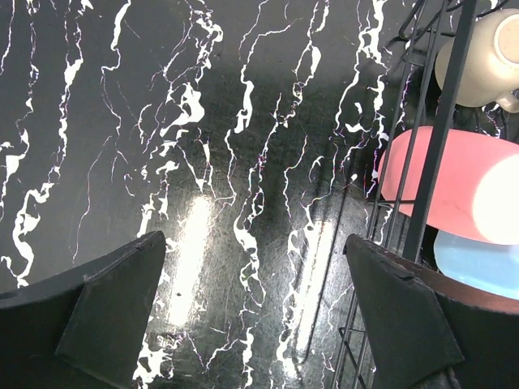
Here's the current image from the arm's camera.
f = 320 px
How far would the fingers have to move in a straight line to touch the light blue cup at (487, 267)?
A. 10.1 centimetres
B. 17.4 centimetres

B. 17.4 centimetres

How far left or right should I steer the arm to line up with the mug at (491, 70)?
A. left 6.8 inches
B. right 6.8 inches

B. right 6.8 inches

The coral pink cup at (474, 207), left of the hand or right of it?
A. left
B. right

B. right

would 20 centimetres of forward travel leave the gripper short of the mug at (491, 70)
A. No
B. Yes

A. No

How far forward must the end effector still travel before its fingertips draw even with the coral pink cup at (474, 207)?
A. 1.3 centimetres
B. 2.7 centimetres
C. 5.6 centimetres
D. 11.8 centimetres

B. 2.7 centimetres

